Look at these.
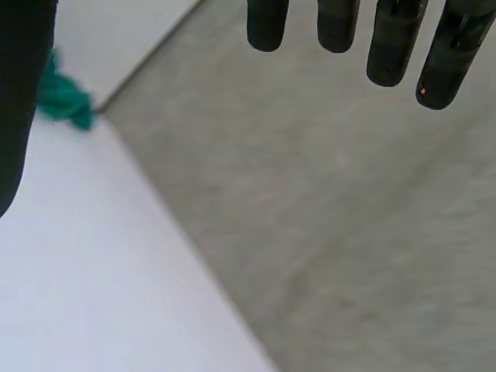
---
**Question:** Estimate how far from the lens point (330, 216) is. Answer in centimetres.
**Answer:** 68.8

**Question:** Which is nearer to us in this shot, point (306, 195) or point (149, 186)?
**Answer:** point (306, 195)

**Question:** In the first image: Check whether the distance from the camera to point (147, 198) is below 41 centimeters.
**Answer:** No

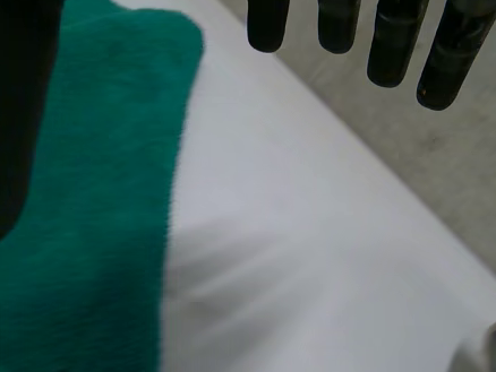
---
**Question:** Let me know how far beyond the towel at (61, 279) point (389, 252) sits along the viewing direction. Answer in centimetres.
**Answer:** 24.3

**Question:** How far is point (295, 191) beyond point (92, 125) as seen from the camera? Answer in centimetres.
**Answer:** 12.3

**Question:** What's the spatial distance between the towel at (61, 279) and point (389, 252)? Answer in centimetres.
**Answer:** 34.1

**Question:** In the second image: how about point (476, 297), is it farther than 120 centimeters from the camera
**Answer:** No

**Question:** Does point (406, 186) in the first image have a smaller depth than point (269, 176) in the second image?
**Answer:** No

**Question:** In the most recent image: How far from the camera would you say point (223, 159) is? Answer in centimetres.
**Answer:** 39.4

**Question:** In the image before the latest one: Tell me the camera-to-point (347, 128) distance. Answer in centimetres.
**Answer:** 72.2

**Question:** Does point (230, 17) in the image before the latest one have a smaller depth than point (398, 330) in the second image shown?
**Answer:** No

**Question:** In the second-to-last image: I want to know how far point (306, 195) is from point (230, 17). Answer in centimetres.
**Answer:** 41.2

